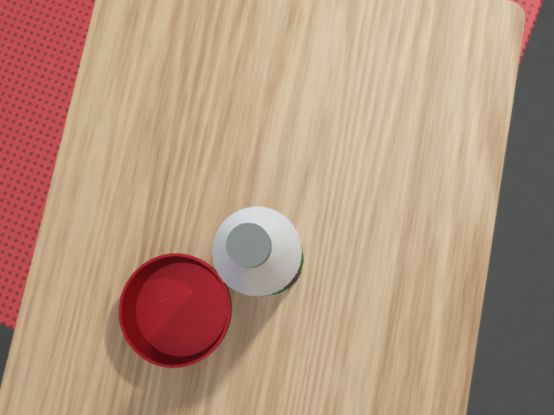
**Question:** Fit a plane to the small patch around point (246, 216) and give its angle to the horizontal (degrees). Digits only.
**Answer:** 61

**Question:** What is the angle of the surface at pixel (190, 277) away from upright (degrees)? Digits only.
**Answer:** 90

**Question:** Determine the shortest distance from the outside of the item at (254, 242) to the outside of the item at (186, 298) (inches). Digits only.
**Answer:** 0.4

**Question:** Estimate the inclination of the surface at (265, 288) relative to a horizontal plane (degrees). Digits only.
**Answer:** 61

